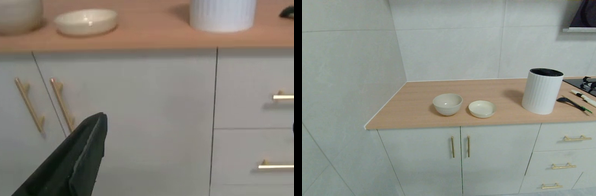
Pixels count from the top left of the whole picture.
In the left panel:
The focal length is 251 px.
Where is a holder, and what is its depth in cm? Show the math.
Location: (223, 10)
Endpoints: (189, 11), (254, 11)
Size in the image = 254 - 189 = 65 px
Physical size ≈ 13.1 cm
Depth = focal length × physical size / size in the image = 251 × 13.1 / 65 = 50.6 cm
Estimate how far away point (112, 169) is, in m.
0.725
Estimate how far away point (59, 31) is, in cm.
50.9
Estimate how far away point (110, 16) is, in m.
0.513
